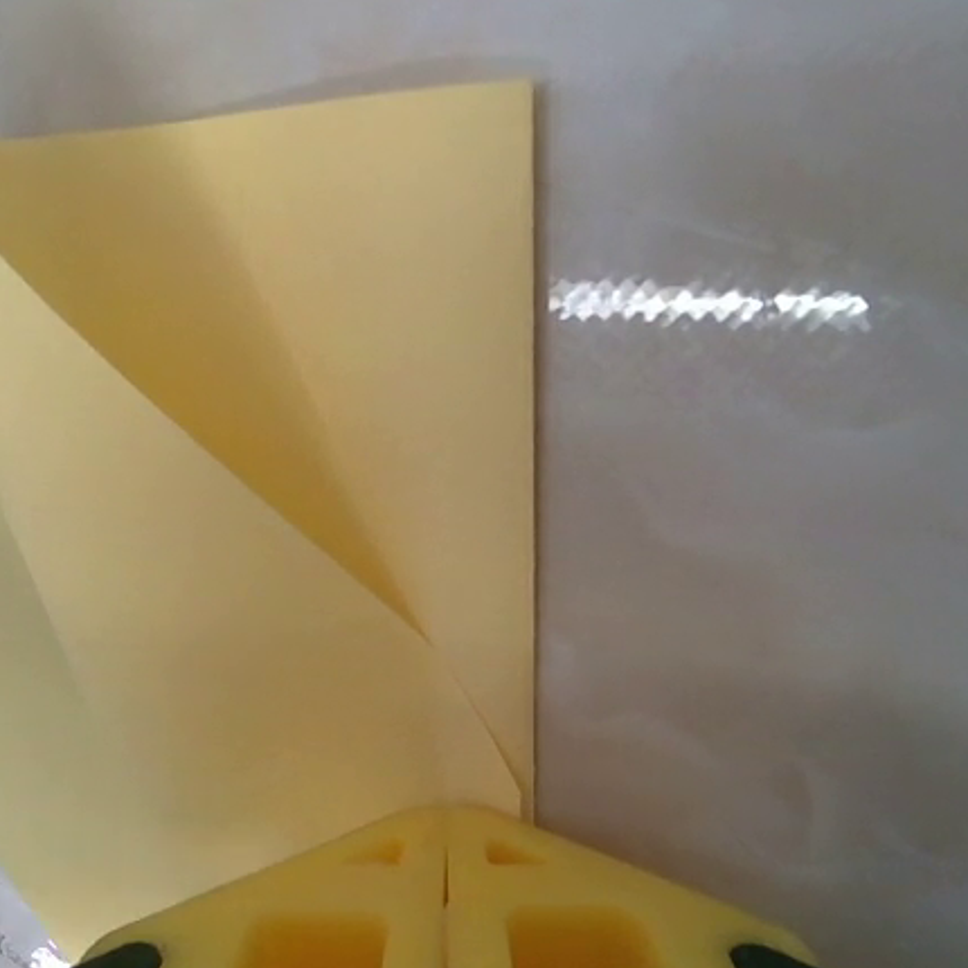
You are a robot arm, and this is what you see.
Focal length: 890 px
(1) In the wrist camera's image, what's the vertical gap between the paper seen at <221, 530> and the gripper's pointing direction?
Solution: Go 3.2 centimeters up.
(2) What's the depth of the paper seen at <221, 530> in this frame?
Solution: Roughly 8.9 centimeters from the viewpoint.
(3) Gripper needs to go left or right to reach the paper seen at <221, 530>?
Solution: Left, that's it.
